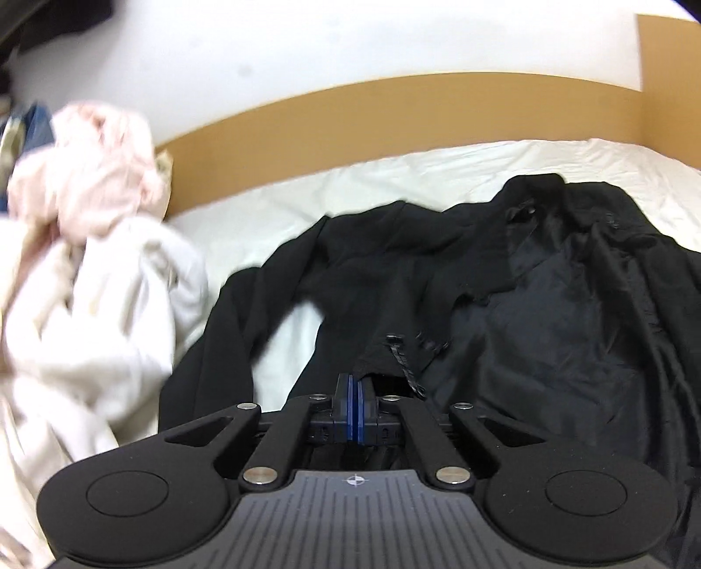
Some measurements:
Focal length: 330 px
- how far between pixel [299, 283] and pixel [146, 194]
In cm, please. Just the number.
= 30.1
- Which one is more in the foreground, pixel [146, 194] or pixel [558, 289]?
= pixel [558, 289]
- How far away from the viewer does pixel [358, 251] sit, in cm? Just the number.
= 37.9
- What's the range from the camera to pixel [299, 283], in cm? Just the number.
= 37.3
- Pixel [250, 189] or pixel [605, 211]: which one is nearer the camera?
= pixel [605, 211]
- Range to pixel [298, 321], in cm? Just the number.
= 37.6
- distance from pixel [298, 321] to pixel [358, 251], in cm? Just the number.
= 10.7
